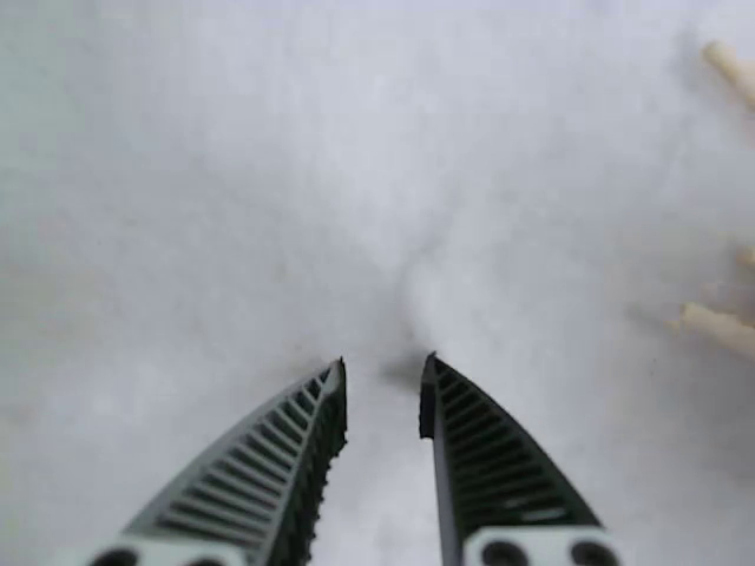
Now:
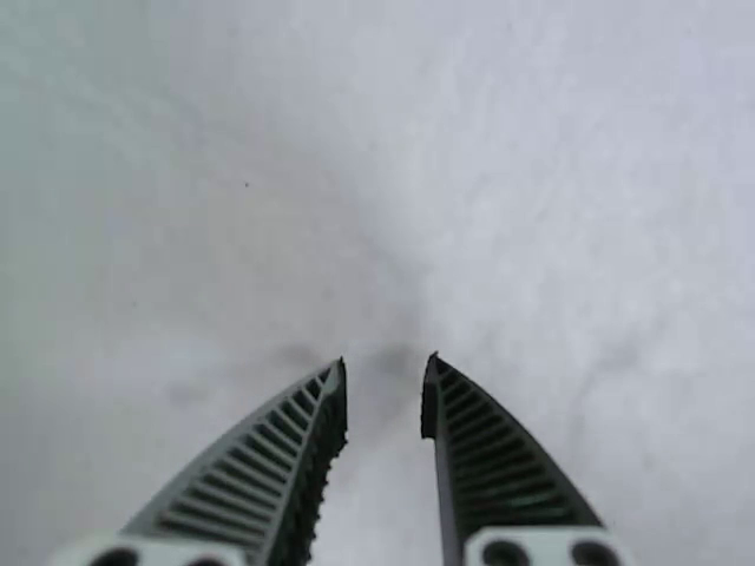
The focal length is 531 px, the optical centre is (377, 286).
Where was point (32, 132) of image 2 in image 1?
out of view
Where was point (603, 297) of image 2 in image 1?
[390, 203]
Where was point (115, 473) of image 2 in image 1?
[7, 509]
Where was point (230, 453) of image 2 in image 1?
on the gripper
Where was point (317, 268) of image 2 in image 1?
[96, 266]
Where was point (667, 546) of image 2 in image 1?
[553, 431]
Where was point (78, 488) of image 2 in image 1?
out of view
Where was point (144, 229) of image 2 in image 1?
out of view
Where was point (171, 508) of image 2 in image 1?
on the gripper
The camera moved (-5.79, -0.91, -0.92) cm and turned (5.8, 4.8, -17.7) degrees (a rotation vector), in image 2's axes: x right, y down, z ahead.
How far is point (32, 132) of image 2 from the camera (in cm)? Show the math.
Match in image 1: out of view, so can't triangulate
Estimated depth ≈ 12.2 cm
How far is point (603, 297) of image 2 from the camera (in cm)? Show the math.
Match in image 1: (390, 203)
Lens distortion: small
Corrected for the turn = (390, 203) rotated by (-5.8, -4.8, 17.7) degrees = (362, 258)
Parallax in x = 362 − 603 = -241 px
Pixels from centre = 362 − 377 = -15 px
Depth = (focal length × move right − pixels from centre × move ahead) / parallax = (531 × (-5.79) − (-15) × (-0.92)) / (-241) = (-3074.49 − 13.8) / (-241) = -3088.29 / (-241) = 12.8 cm
